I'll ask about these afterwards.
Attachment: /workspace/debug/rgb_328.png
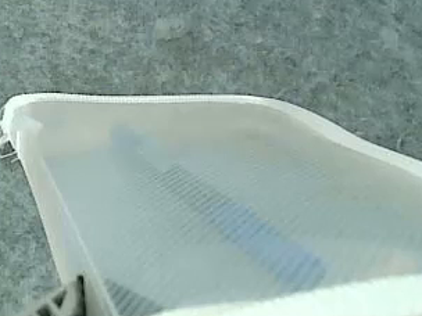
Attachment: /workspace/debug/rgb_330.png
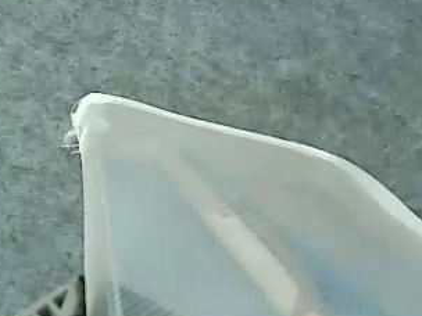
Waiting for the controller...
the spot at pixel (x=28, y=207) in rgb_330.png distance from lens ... 28.3 cm
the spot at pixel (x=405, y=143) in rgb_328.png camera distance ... 35.7 cm
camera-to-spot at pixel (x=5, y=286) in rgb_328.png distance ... 26.8 cm
